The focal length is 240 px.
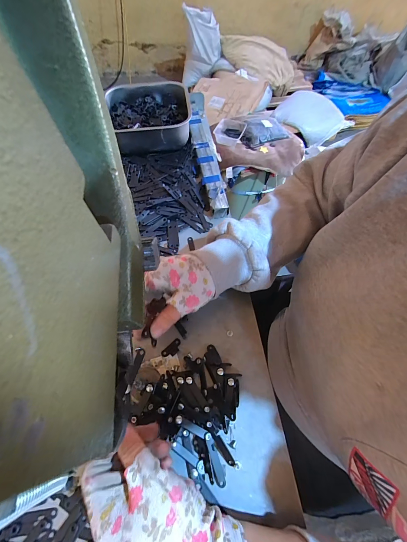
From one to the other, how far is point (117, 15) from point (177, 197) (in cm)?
247.4

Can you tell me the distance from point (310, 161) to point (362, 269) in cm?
16.8

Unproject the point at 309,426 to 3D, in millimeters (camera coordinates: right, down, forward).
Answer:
(161, 235, 369)

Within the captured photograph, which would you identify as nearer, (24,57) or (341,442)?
(24,57)

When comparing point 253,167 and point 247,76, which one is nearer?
point 253,167

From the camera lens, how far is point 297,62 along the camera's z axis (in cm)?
213.6

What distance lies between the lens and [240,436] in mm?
276

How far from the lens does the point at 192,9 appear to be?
1728 millimetres

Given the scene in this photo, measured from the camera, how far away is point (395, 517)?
0.21 metres

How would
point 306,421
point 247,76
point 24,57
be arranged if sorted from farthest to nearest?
point 247,76 → point 306,421 → point 24,57

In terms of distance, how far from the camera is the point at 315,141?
1774 millimetres

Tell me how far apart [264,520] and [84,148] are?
0.35 metres

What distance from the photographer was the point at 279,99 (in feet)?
6.13

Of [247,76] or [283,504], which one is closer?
[283,504]

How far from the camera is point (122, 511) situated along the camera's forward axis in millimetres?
184

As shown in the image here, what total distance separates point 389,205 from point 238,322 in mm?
214

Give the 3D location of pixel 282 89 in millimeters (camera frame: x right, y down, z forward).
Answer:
(600, -1375, 1850)

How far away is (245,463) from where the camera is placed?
0.863ft

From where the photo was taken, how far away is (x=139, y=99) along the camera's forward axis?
54.2 cm

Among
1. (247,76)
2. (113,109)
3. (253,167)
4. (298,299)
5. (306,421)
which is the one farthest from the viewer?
(247,76)

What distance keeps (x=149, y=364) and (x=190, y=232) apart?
0.707 ft

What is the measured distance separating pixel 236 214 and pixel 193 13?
168.0 cm

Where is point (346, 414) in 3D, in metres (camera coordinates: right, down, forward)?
(0.145, 0.146, 0.248)
